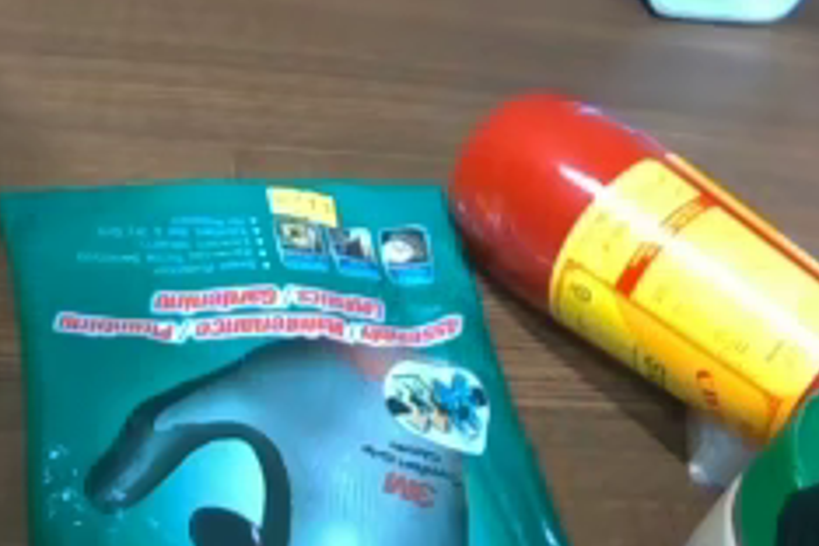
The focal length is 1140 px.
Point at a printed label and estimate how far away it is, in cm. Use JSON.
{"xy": [712, 309], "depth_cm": 29.3}
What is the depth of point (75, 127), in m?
0.383
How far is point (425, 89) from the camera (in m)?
0.444
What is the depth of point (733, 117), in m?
0.475
